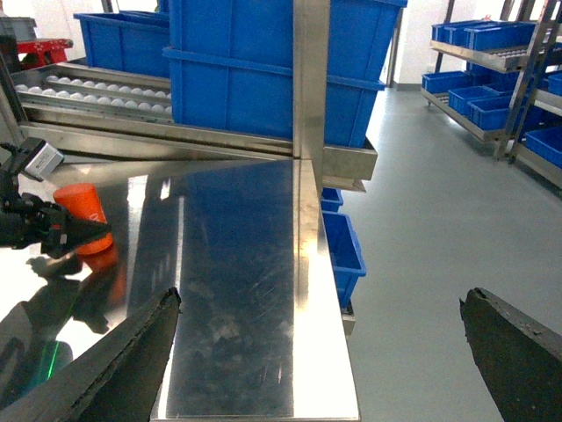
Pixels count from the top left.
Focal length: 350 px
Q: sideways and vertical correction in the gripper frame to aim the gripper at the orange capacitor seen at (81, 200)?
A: left: 0.263m / down: 0.119m
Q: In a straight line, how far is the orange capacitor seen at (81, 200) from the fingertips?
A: around 0.410m
